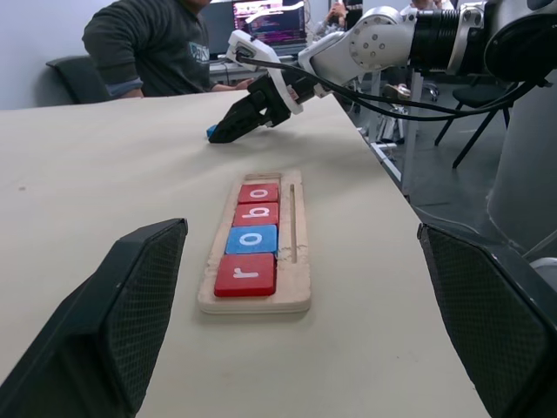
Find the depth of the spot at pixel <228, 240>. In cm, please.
The spot at pixel <228, 240> sits about 21.8 cm away.
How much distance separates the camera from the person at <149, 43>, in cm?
About 99.6 cm from the camera.
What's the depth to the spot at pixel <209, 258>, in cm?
Roughly 21.0 cm.
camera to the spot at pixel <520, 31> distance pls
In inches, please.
Roughly 10.6 in.
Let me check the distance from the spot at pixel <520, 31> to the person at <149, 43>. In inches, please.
Just about 38.7 in.
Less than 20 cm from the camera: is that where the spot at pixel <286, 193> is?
Nope.
